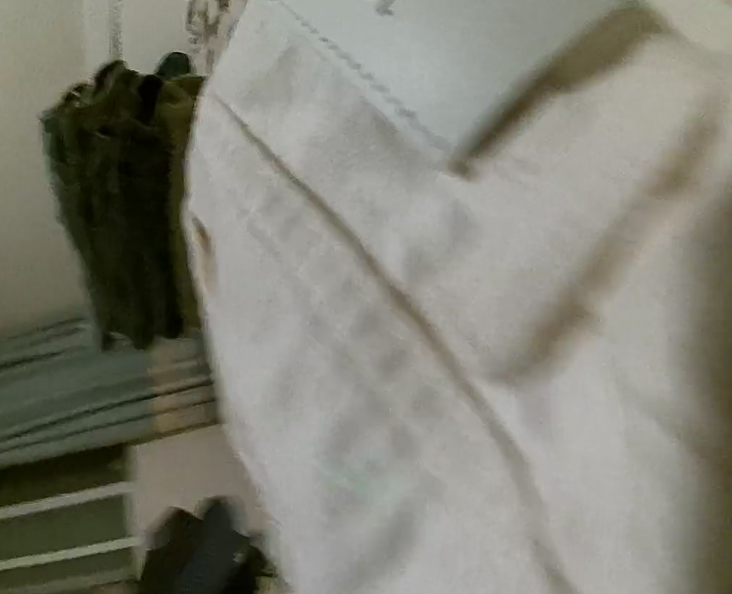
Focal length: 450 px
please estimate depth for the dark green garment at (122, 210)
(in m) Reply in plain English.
Somewhere near 0.48 metres.
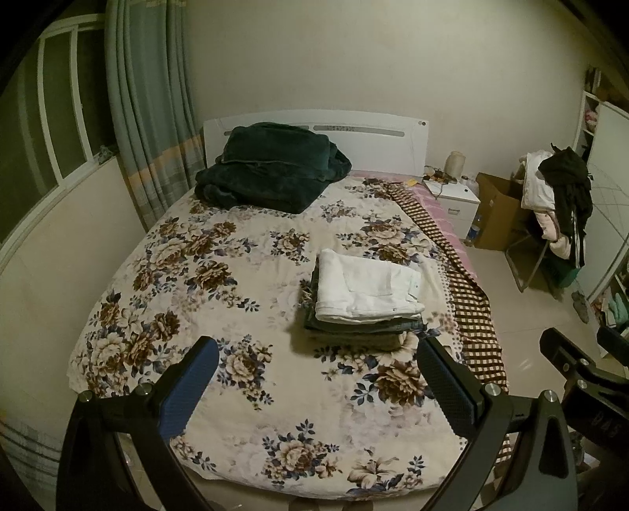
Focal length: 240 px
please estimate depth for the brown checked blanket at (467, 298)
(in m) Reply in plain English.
Somewhere near 0.81 metres.
